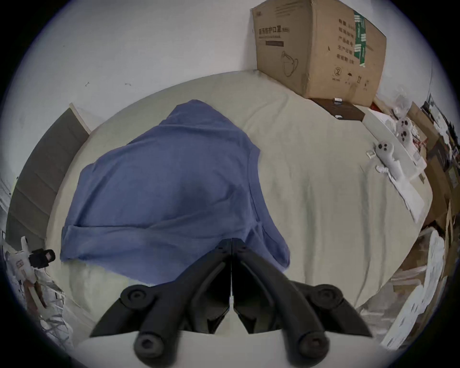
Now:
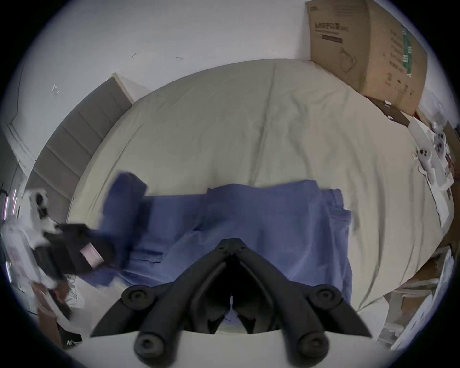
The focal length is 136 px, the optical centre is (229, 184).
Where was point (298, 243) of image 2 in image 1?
hidden
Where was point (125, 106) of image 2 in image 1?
[82, 137]
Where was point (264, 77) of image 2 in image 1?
[200, 98]
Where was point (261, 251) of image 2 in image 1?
hidden
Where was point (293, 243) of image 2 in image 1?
hidden
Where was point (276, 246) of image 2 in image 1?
hidden
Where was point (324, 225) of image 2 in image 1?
hidden
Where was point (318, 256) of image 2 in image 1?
hidden
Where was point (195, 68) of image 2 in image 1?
[144, 92]
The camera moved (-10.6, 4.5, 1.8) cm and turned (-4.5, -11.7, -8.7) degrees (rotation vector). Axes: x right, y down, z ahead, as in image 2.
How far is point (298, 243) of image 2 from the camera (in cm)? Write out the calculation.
Same point in image 1: hidden, so can't triangulate
Estimated depth ≈ 13.2 cm
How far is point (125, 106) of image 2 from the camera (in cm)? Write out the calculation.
Same point in image 1: (82, 137)
Lens distortion: too large to triangulate
Estimated depth ≈ 80.7 cm
